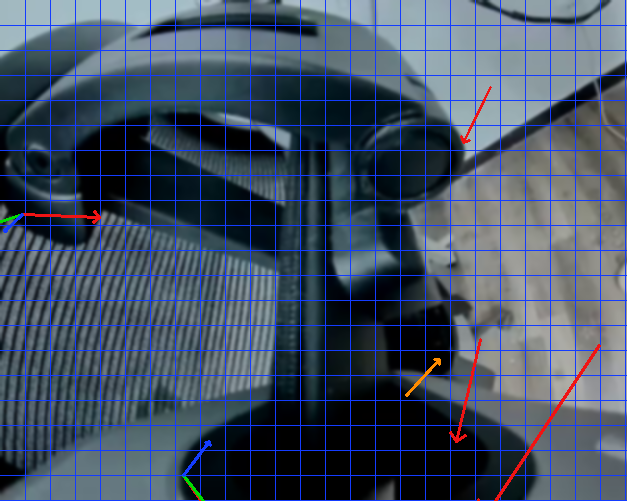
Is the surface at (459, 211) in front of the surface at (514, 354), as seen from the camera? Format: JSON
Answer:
{"result": false}
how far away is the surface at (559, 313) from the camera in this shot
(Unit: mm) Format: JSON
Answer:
{"result_mm": 624}
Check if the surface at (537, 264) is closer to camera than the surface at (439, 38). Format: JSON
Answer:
{"result": false}
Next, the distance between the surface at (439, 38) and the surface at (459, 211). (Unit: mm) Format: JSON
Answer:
{"result_mm": 736}
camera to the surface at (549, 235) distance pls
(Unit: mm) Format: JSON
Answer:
{"result_mm": 714}
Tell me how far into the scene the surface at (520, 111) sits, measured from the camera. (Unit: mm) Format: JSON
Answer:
{"result_mm": 756}
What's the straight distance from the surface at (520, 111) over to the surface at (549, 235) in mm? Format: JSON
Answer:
{"result_mm": 507}
